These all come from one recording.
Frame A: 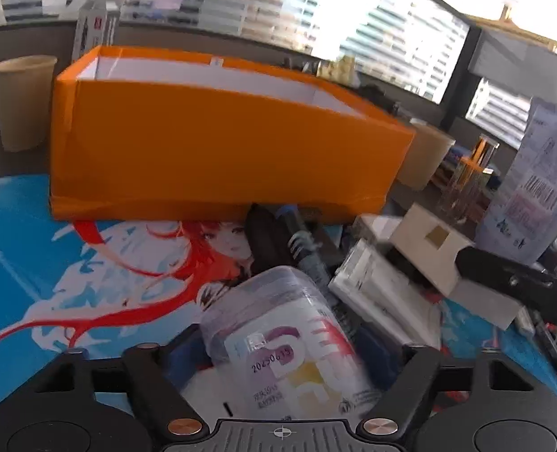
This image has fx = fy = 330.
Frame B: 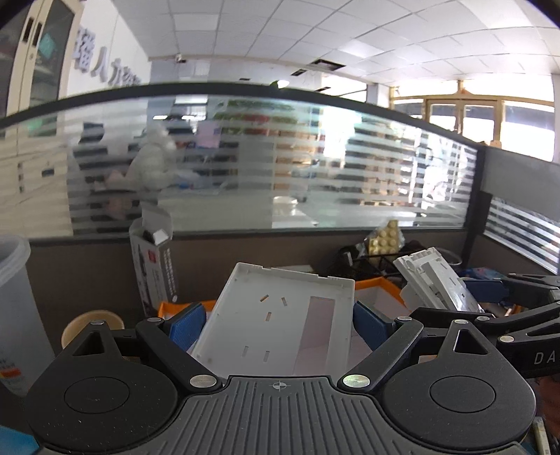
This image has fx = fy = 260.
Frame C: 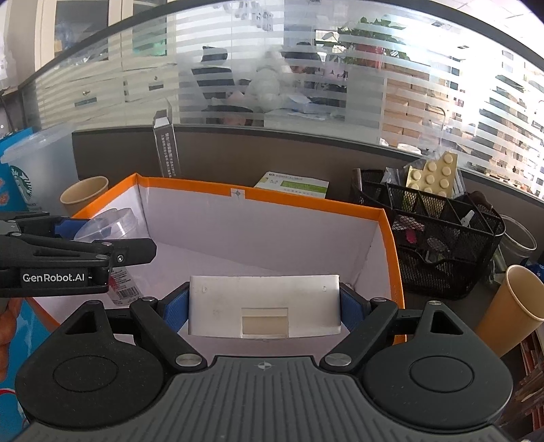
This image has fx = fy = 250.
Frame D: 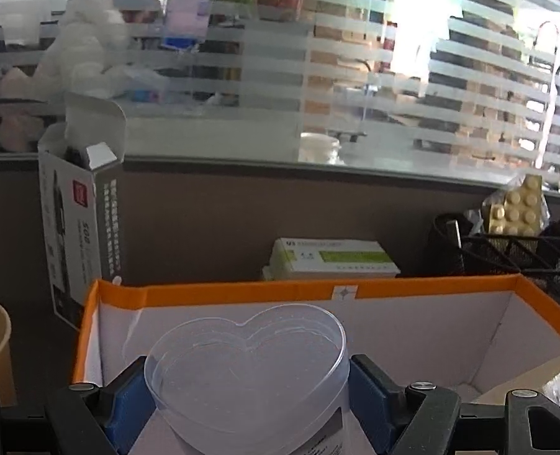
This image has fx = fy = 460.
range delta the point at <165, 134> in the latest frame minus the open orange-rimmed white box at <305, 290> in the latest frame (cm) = 8.1
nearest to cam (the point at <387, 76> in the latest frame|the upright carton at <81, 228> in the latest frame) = upright carton at <81, 228> in the latest frame
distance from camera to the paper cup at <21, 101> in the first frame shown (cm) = 23.6
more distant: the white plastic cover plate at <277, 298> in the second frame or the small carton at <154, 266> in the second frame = small carton
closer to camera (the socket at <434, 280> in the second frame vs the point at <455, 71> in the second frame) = socket at <434, 280> in the second frame
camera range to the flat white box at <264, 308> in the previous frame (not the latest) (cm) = 11.9
